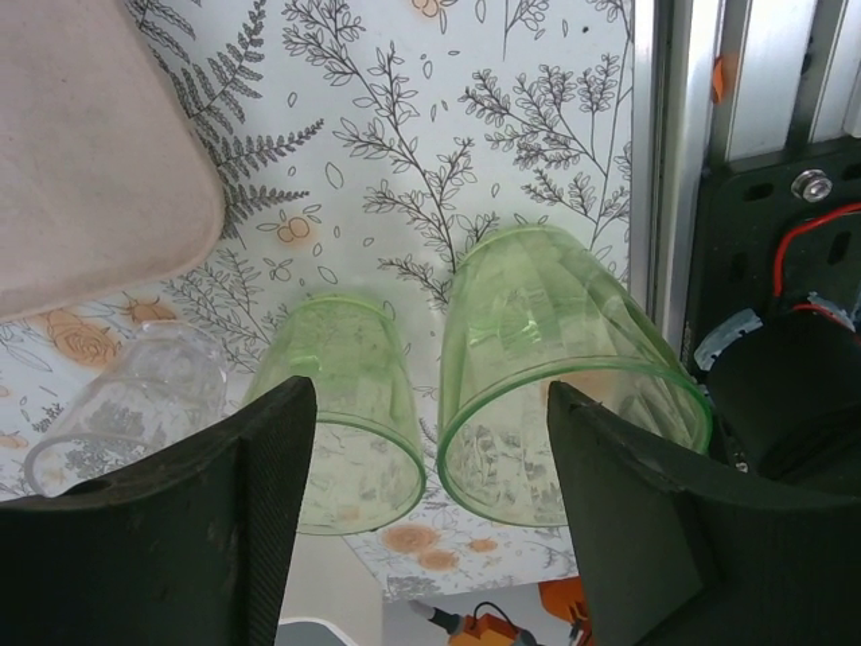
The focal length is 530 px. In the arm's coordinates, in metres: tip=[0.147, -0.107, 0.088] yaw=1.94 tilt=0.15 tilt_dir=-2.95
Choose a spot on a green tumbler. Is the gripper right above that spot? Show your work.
Green tumbler: pixel (540, 315)
Going straight down, the gripper lands at: (426, 233)
Offset right in the image ≈ 0.033 m
Offset up in the image ≈ 0.011 m (measured parallel to the ground, though from here the point appears below the landing spot)
Image right, in the arm's axes = (cos(yaw), sin(yaw)) = (cos(1.94), sin(1.94)) = (-0.361, 0.933)
Image up, in the arm's axes = (-sin(yaw), cos(yaw)) = (-0.933, -0.361)
Move = offset right × image right + offset up × image up = 0.033 × (-0.361, 0.933) + 0.011 × (-0.933, -0.361) = (-0.022, 0.027) m
Goal = tip + move = (0.147, -0.107) + (-0.022, 0.027) = (0.125, -0.080) m
Distance to move = √((-0.022)² + 0.027²) = 0.035 m
Lined up (within 0.02 m)? 0.035 ≥ 0.02, so no
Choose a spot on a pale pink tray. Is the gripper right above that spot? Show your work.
Pale pink tray: pixel (112, 205)
Going straight down, the gripper lands at: (426, 233)
Offset right in the image ≈ -0.117 m
Offset up in the image ≈ 0.019 m
Image right, in the arm's axes = (cos(yaw), sin(yaw)) = (cos(1.94), sin(1.94)) = (-0.361, 0.933)
Image up, in the arm's axes = (-sin(yaw), cos(yaw)) = (-0.933, -0.361)
Move = offset right × image right + offset up × image up = -0.117 × (-0.361, 0.933) + 0.019 × (-0.933, -0.361) = (0.025, -0.116) m
Goal = tip + move = (0.147, -0.107) + (0.025, -0.116) = (0.172, -0.223) m
Distance to move = √(0.025² + (-0.116)²) = 0.119 m
Lined up (within 0.02 m)? 0.119 ≥ 0.02, so no
